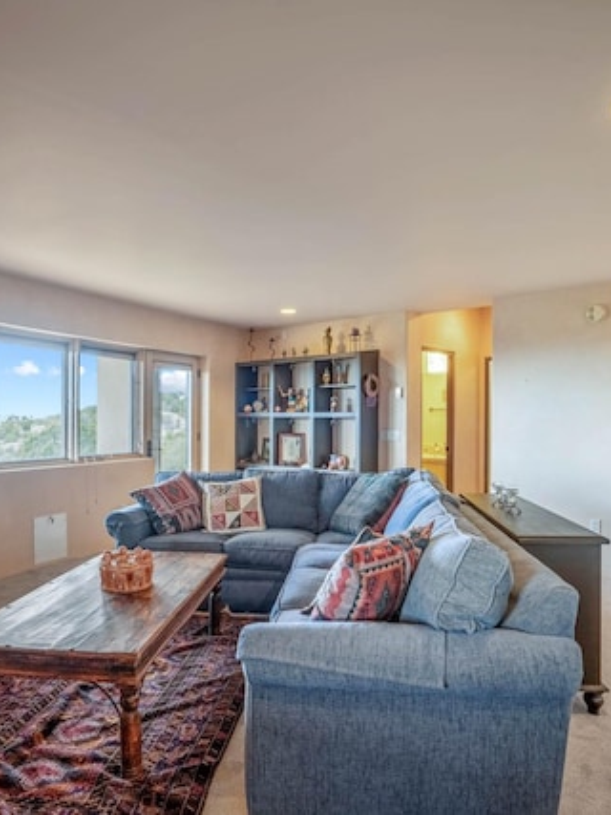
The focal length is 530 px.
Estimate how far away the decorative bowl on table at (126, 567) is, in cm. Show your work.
Endpoints: (99, 570), (153, 570)
Real size ≈ 25.2 cm
Size in the image = 153 - 99 = 54 px
Distance = focal length * real size / size in the image = 530 * 25.2 / 54 = 247.3 cm
